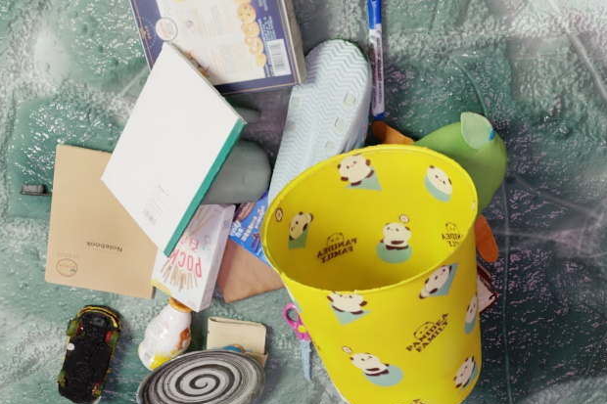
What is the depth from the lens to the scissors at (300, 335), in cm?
125.6
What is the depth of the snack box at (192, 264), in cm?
116.9
